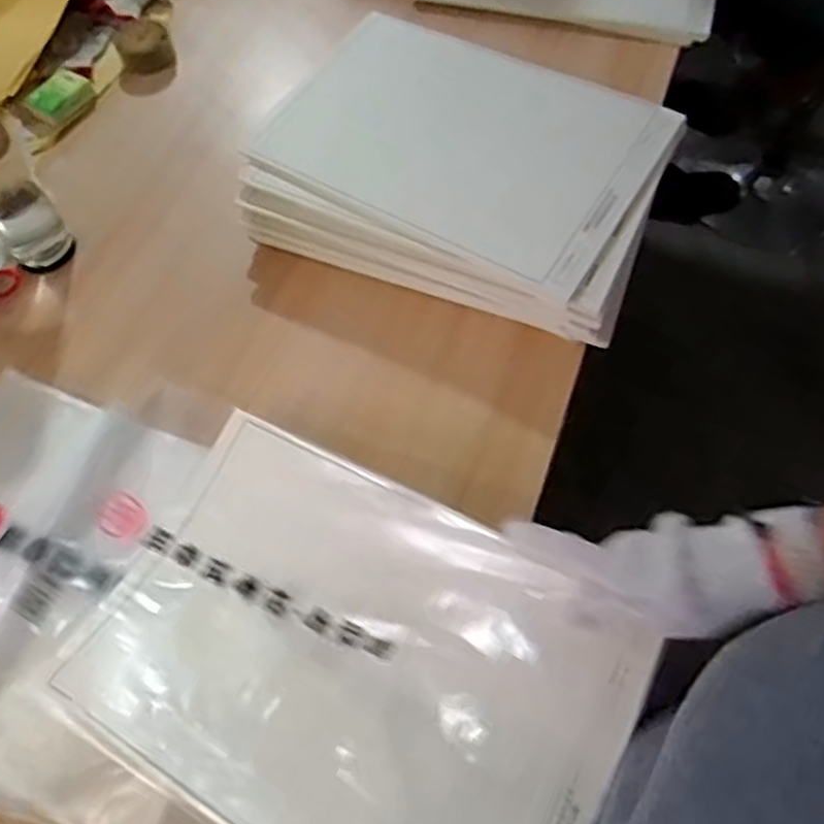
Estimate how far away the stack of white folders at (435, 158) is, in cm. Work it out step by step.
Edges: (270, 118), (640, 240)
Physical size ≈ 41.0 cm
Size in pixels = sqrt((640 - 270)^2 + (240 - 118)^2) = 390 px
Focal length ≈ 750 px
Distance = focal length * physical size / size in pixels = 750 * 41.0 / 390 = 78.8 cm
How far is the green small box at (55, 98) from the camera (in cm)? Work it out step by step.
Edges: (36, 119), (89, 79)
Physical size ≈ 8.5 cm
Size in pixels = sqrt((89 - 36)^2 + (119 - 79)^2) = 66 px
Distance = focal length * physical size / size in pixels = 750 * 8.5 / 66 = 96.6 cm
